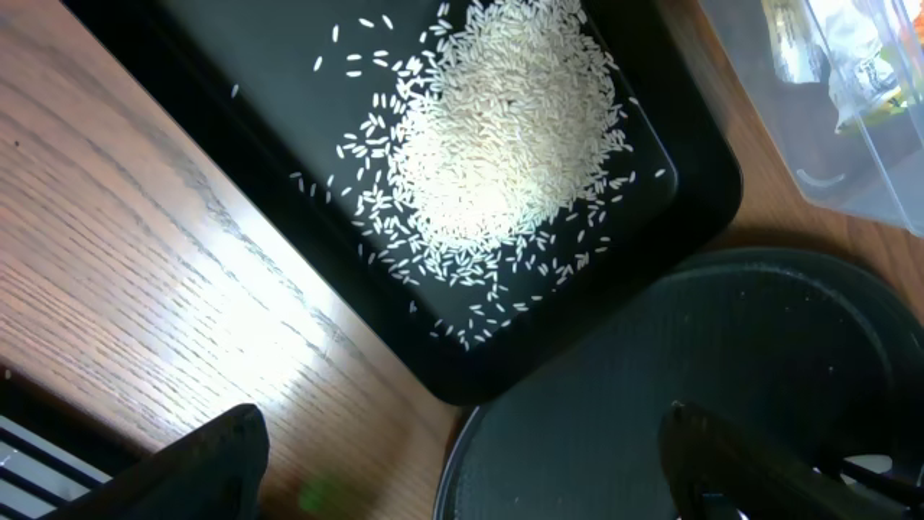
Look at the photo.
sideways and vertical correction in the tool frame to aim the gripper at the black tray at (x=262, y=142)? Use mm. left 101; up 24
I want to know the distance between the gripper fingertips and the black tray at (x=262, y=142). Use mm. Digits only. 191
